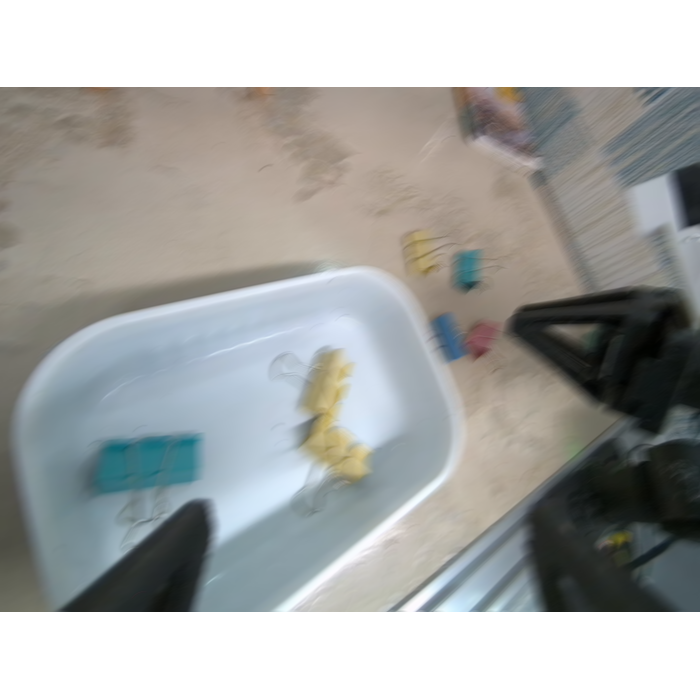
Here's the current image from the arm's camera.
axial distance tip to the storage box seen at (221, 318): 13 centimeters
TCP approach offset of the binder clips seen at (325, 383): 16 centimeters
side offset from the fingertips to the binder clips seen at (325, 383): 4 centimeters to the left
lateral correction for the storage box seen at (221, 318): Left
